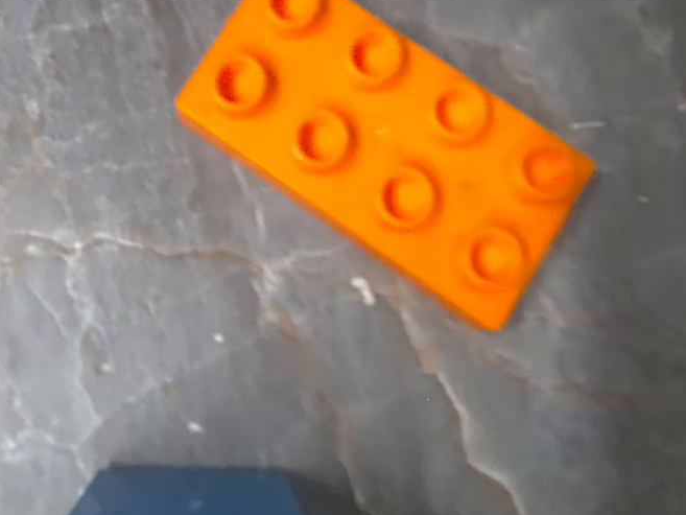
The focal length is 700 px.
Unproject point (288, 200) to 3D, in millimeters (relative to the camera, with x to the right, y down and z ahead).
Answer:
(-11, -10, 125)

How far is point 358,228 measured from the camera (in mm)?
116

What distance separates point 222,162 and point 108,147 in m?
0.02

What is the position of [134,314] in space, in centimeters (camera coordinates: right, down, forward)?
(-3.7, 0.9, 11.9)

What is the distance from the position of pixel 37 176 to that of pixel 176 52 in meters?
0.03

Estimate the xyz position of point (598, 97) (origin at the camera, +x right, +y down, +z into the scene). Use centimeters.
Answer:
(4.3, -2.7, 13.5)

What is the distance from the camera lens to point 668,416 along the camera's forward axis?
5.21 inches

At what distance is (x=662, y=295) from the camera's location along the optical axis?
0.439 feet

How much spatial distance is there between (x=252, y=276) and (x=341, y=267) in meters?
0.02

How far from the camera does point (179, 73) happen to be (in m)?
0.12

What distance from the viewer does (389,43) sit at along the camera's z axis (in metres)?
0.12

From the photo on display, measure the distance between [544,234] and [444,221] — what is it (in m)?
0.02

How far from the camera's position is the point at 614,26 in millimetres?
137

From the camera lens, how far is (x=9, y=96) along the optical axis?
4.62 inches

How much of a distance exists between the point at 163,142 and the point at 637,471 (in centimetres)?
9.4

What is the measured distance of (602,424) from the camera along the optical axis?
13.0cm

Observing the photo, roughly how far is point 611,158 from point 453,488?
6.0cm

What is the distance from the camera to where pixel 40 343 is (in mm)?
115
